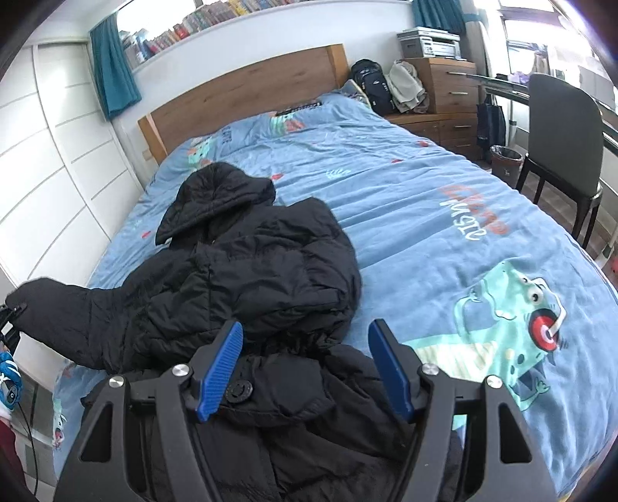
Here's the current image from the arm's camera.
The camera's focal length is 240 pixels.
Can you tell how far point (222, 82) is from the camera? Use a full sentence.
The camera is separated from point (222, 82) by 1.156 m.
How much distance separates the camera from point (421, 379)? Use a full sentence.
Along the camera's viewing axis, point (421, 379) is 0.069 m out.
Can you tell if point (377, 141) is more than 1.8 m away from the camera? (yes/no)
No.
